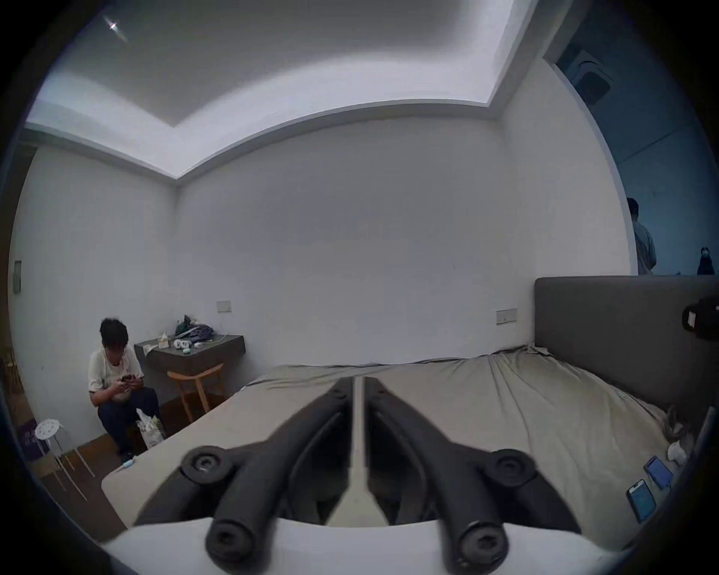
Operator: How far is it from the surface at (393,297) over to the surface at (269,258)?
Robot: 0.97 meters.
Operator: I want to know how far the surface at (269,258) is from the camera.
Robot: 1.52 meters.
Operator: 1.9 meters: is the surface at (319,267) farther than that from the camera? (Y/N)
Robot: N.
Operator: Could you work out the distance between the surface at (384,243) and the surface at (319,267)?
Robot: 0.47 meters.
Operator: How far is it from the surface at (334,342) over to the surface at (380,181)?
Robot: 1.18 meters.
